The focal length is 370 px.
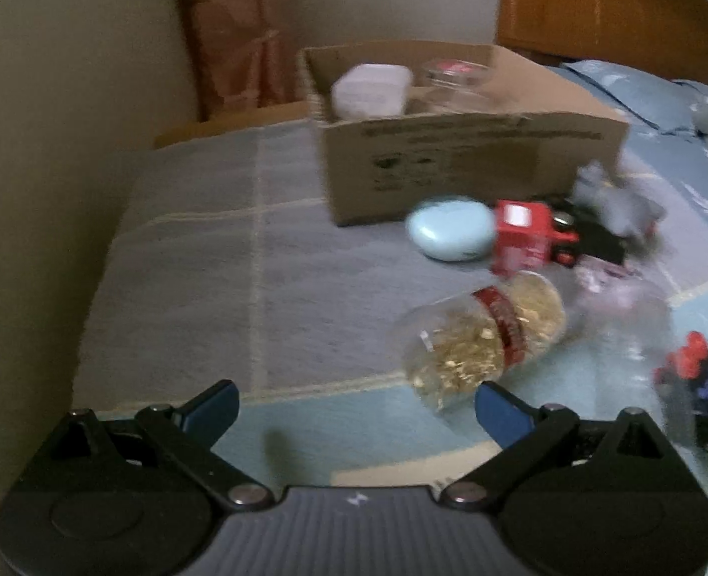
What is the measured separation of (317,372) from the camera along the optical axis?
18.2 cm

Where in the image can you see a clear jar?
[453,82]

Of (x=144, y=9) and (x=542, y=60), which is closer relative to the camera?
(x=144, y=9)

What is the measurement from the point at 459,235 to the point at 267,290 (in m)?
0.118

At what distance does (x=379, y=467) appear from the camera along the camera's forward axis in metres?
0.150

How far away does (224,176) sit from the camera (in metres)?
0.302

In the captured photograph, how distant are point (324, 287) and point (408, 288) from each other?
4.9 centimetres

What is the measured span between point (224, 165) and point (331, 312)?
0.197 m

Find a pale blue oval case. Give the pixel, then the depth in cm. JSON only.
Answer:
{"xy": [448, 228], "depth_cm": 21.7}

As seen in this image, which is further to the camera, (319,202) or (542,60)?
(542,60)

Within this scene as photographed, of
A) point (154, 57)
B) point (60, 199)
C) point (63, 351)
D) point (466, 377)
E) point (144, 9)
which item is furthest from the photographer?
point (154, 57)

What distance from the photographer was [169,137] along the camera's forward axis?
37.3cm

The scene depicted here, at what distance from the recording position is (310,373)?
182mm

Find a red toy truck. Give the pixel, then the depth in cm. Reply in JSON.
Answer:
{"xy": [531, 235], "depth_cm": 17.5}

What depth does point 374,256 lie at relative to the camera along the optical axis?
233mm

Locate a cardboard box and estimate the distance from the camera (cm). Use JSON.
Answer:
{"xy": [461, 160], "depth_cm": 22.6}

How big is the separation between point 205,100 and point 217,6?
254 millimetres

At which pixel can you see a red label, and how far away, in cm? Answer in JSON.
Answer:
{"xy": [504, 324], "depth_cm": 14.8}

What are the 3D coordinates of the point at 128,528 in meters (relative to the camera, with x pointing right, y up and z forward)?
(-0.037, -0.039, 0.043)

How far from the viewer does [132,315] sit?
20.6cm

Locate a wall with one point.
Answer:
[37,160]

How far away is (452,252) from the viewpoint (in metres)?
0.216

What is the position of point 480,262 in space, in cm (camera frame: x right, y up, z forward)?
(8.0, 1.7, 22.7)
